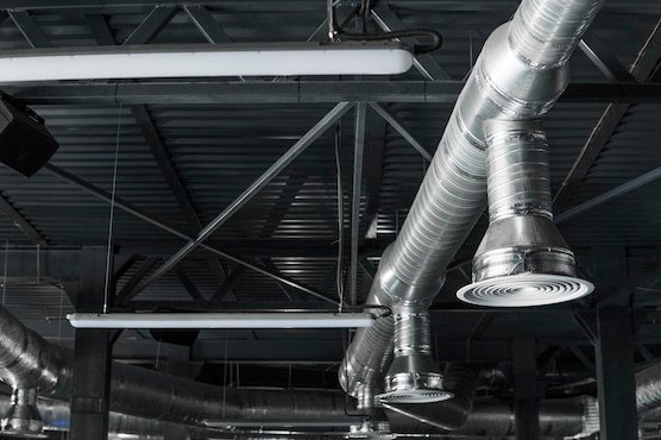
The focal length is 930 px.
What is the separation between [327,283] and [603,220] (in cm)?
363

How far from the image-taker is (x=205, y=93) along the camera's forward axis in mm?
6484

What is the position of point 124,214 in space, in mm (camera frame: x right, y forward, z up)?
(-2396, 10839, 62)

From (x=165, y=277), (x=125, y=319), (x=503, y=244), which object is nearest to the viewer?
(x=503, y=244)

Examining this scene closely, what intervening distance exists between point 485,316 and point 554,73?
36.2 feet

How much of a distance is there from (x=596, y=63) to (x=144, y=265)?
7.03 meters

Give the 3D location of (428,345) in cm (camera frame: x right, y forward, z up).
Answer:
(98, 923, -125)

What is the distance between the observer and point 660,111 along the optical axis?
8.25 metres

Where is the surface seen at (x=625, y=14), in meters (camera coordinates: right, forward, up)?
(2.17, 6.81, 1.51)

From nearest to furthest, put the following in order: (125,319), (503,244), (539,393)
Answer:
(503,244), (125,319), (539,393)

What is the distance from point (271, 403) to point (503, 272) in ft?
44.3

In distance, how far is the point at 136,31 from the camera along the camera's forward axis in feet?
21.0

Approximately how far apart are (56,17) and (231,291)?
8169mm

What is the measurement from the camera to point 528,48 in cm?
462

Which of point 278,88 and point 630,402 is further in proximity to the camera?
point 630,402

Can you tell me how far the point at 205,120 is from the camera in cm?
847

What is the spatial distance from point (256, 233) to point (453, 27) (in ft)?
17.1

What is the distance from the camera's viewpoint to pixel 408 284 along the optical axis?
8541mm

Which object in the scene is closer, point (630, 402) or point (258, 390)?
point (630, 402)

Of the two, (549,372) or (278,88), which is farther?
(549,372)

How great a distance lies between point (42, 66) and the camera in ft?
15.4

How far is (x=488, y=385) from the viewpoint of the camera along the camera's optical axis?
758 inches

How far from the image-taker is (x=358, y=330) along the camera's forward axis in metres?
11.3
